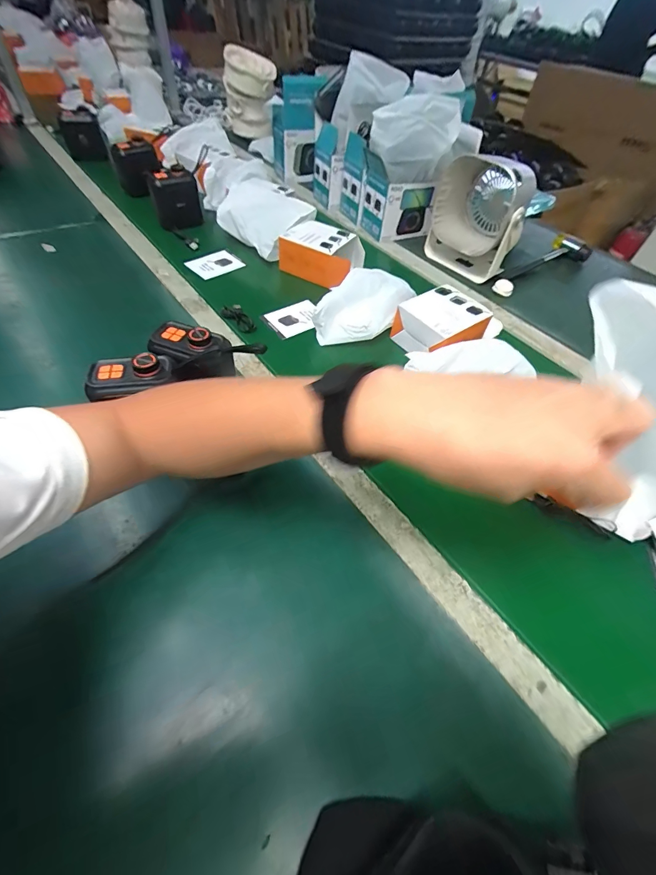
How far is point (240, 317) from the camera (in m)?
0.595
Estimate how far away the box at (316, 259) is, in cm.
69.4
